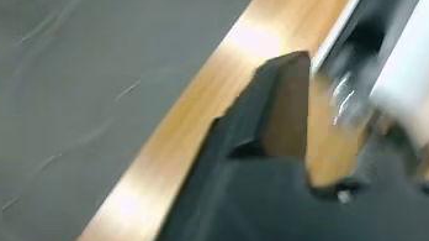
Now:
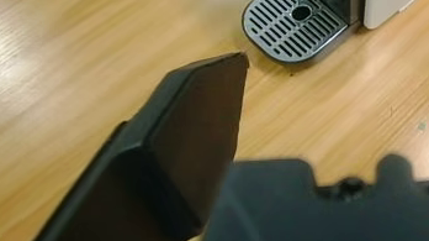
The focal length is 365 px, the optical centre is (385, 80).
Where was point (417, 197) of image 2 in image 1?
on the gripper
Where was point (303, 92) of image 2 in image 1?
hidden
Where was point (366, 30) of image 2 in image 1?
out of view
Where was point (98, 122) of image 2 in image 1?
out of view
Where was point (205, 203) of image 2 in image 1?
on the gripper
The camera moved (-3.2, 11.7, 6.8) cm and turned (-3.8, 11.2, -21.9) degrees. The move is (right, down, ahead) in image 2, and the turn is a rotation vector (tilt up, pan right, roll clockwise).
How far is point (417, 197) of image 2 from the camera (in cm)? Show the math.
Same point in image 1: it moves with the camera, so can't triangulate
Depth ≈ 5.3 cm
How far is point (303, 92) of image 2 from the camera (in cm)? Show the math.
Same point in image 1: hidden, so can't triangulate
Depth ≈ 34.7 cm
